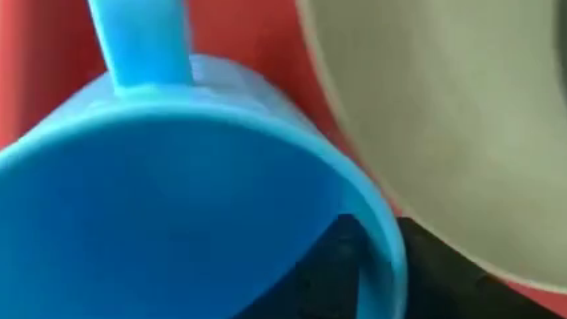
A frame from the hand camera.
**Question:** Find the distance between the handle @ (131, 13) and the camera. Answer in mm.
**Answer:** 79

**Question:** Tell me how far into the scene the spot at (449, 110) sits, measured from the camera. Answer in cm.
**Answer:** 14.3

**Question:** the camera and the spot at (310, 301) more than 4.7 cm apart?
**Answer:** yes

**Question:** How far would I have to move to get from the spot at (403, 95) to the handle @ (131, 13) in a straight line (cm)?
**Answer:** 8.8

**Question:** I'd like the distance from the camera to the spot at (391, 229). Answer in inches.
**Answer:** 3.3

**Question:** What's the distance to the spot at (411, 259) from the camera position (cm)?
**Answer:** 8.2

